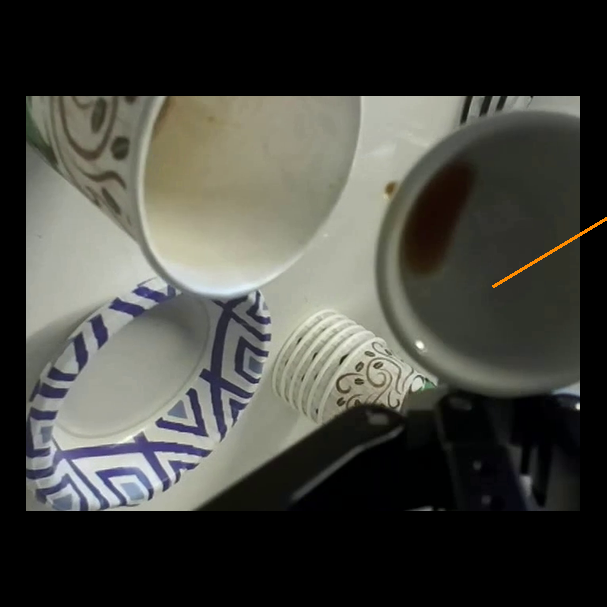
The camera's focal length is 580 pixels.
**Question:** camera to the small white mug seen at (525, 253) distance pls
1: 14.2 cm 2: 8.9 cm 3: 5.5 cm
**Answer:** 1: 14.2 cm

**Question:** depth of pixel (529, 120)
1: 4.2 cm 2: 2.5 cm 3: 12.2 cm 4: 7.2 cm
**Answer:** 3: 12.2 cm

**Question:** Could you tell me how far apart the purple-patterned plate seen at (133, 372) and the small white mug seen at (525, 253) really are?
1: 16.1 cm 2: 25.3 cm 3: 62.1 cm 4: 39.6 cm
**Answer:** 2: 25.3 cm

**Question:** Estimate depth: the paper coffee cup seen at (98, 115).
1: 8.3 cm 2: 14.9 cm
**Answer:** 2: 14.9 cm

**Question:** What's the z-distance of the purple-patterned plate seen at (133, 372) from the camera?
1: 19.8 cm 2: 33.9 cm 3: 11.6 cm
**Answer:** 2: 33.9 cm

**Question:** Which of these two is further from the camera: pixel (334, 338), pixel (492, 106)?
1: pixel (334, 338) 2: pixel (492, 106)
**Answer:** 2: pixel (492, 106)

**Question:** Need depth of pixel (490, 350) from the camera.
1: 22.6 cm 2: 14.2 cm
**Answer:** 2: 14.2 cm

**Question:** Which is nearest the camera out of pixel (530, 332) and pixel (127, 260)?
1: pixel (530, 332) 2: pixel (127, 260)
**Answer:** 1: pixel (530, 332)

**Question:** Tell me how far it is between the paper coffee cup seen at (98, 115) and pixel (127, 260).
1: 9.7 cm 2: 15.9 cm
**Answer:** 2: 15.9 cm

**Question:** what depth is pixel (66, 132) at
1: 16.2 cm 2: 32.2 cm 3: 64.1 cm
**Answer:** 1: 16.2 cm

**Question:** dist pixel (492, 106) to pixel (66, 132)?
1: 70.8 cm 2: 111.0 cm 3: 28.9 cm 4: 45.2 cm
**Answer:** 4: 45.2 cm

